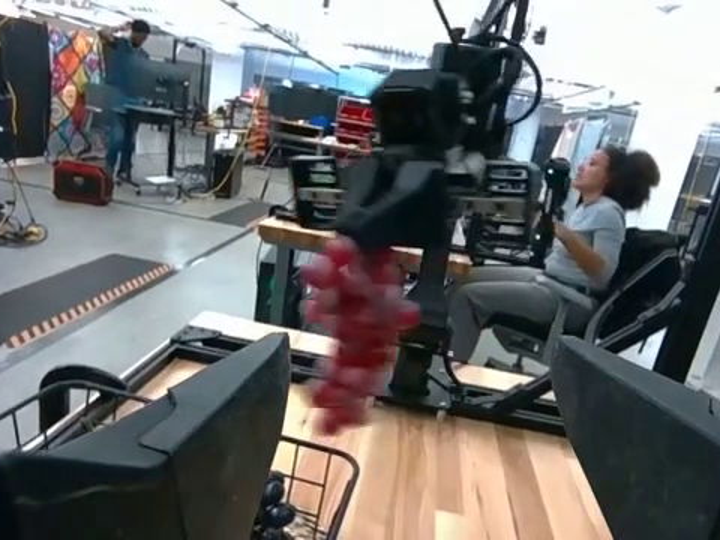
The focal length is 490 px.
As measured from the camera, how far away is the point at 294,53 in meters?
4.977

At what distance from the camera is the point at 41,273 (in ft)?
9.910

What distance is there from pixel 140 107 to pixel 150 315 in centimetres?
318.3

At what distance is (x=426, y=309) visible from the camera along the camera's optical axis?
2.242ft

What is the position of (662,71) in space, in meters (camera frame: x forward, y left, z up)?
(4.197, -2.725, 1.793)

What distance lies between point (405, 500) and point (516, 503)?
13.6 centimetres

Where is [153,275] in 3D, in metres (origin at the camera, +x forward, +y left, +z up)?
(3.271, 1.355, -0.035)

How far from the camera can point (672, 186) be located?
4.274 metres

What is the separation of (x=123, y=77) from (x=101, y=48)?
0.299 metres

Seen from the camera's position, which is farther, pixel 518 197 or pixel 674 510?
pixel 518 197

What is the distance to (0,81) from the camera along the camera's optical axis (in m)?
3.757

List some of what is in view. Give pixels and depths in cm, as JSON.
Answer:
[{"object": "table", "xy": [467, 474], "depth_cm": 59.3}]

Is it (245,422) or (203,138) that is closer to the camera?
(245,422)

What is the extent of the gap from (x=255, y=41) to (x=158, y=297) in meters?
3.228

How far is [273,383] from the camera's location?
9.3cm

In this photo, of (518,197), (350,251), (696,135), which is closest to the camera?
(350,251)

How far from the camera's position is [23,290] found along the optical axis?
278.1 centimetres

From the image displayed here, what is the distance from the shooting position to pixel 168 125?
5.171 meters
